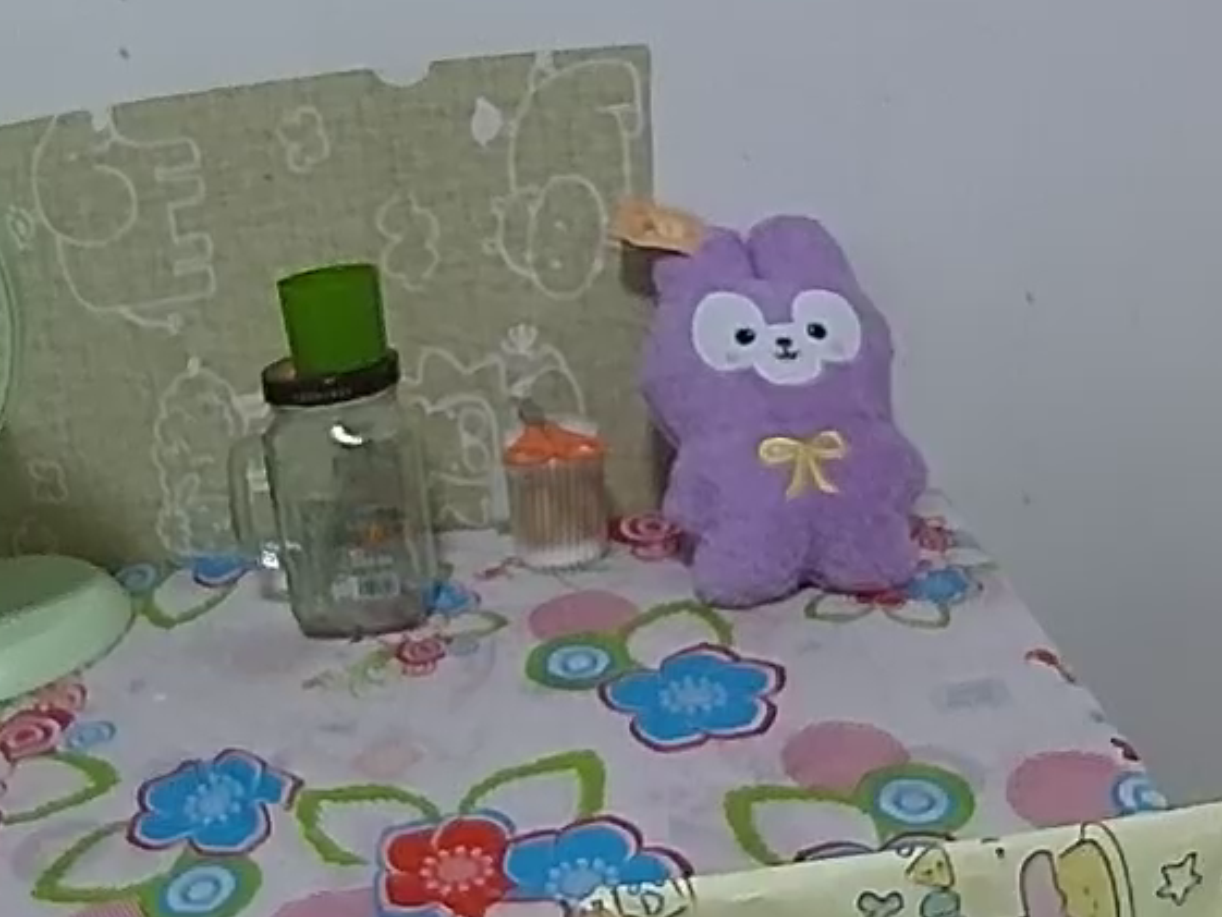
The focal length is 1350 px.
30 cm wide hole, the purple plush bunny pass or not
Yep.
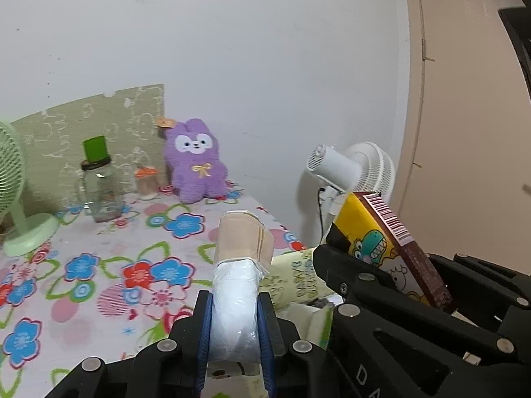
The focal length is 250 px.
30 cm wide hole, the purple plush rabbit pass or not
Yep.
